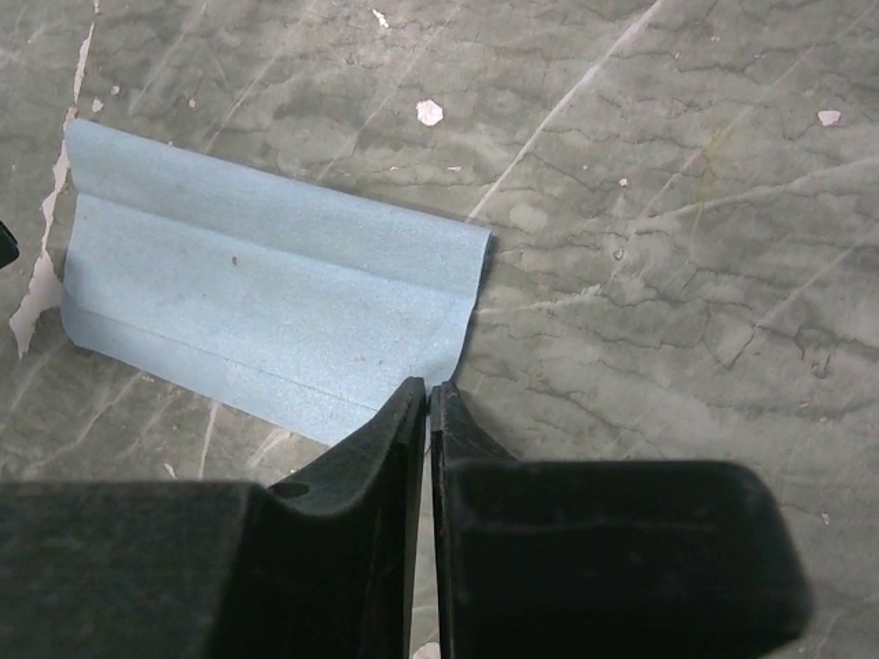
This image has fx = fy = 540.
Does a 18 centimetres opening suffice to grasp the light blue-grey rectangular cloth across its width?
Yes
Camera distance of the light blue-grey rectangular cloth? Tell me briefly.
It's 16.2 centimetres away.
